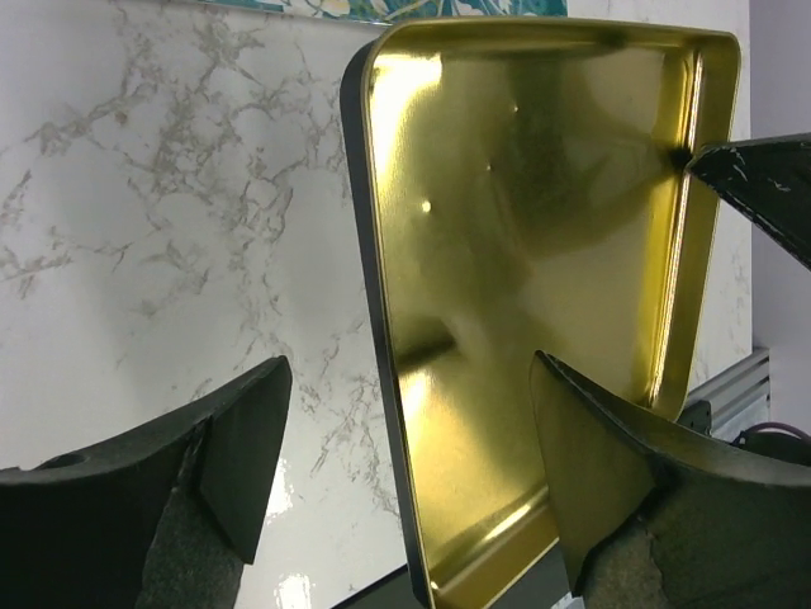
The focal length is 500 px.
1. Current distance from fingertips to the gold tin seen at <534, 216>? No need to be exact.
7 centimeters
